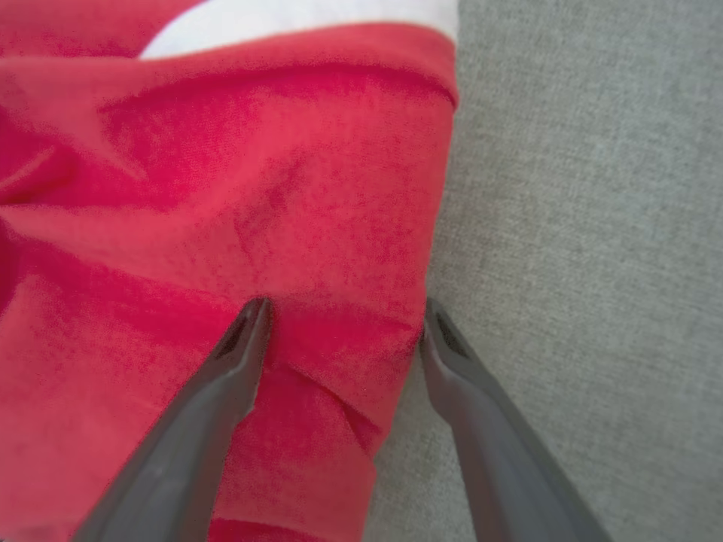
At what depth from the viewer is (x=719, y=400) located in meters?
0.083

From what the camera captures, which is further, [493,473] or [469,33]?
[469,33]

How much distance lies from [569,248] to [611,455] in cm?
5.0

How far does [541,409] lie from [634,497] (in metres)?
0.029

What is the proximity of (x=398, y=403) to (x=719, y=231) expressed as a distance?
8.7cm

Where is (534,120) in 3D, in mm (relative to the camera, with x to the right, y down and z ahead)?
(44, -39, 94)

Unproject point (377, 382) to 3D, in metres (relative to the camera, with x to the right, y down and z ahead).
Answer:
(0.004, 0.028, 0.095)

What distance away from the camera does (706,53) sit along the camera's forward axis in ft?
0.289

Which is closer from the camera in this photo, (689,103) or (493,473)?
(493,473)

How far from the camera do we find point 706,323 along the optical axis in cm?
8.4

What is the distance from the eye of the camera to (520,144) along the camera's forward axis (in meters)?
0.094

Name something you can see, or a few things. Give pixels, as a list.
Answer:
- red shorts (174,226)

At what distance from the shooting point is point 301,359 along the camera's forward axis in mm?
98

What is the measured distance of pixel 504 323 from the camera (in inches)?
3.65

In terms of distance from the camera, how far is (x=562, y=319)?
0.090 meters

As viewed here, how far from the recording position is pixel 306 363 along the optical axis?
97mm
